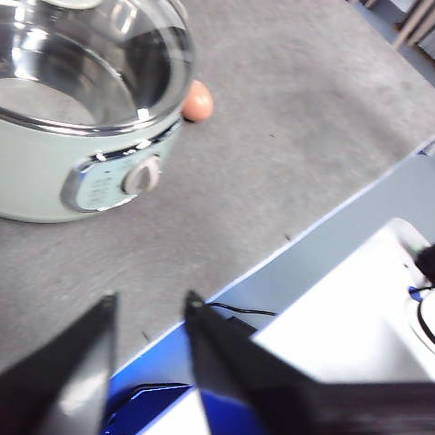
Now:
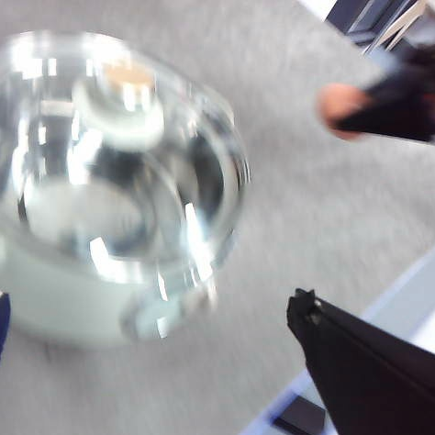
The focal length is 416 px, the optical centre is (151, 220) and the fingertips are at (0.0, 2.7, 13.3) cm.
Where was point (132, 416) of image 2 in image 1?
[72, 286]
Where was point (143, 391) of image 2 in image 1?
[87, 268]
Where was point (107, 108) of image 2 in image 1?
out of view
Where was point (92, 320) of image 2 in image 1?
[32, 185]
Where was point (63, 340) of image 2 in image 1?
[5, 210]
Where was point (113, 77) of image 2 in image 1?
out of view
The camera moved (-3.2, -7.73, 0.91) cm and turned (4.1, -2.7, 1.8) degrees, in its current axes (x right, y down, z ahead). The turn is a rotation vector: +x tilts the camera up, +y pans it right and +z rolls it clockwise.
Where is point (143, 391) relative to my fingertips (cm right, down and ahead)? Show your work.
Same point in image 1: (87, 268)
Lens distortion: small
Without the rotation = (87, 268) rotated by (-4.1, 2.7, -1.8) degrees = (108, 300)
Shift in y = 300 − 391 = -91 px
Pixels from centre = 300 − 220 = 80 px
Depth = (focal length × move down − pixels from centre × move ahead) / shift = (416 × (-7.73) − 80 × 0.91) / (-91) = (-3215.68 − 72.8) / (-91) = -3288.48 / (-91) = 36.1 cm
Right of the camera = (x − centre x) × depth / focal length = (143 − 151) × 36.1 / 416 = -0.7 cm
Down from the camera = (y − centre y) × depth / focal length = (391 − 220) × 36.1 / 416 = 14.8 cm
From the fingertips = (right, down, depth) − fingertips = (-0.7, 14.8, 36.1) − (0.0, 2.7, 13.3) = (-0.7, 12.1, 22.8) cm
Between the fingers? no
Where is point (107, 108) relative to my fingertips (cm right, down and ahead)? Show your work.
Same point in image 1: out of view, so can't triangulate
Depth ≈ 28.5 cm
Right of the camera = (x − centre x) × depth / focal length = (107 − 151) × 28.5 / 416 = -3.0 cm
Down from the camera = (y − centre y) × depth / focal length = (108 − 220) × 28.5 / 416 = -7.7 cm
From the fingertips = (right, down, depth) − fingertips = (-3.0, -7.7, 28.5) − (0.0, 2.7, 13.3) = (-3.0, -10.4, 15.2) cm
Between the fingers? no
